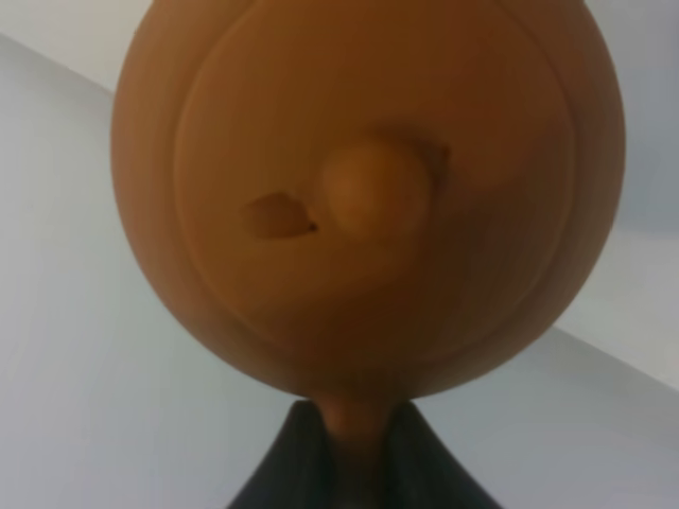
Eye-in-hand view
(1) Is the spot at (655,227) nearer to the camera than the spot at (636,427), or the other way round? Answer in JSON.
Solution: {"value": "spot at (655,227)"}
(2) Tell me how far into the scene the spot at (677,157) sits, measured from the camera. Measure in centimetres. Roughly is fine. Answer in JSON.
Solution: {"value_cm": 18}
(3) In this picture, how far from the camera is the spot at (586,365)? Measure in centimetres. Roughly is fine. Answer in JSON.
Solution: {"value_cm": 32}
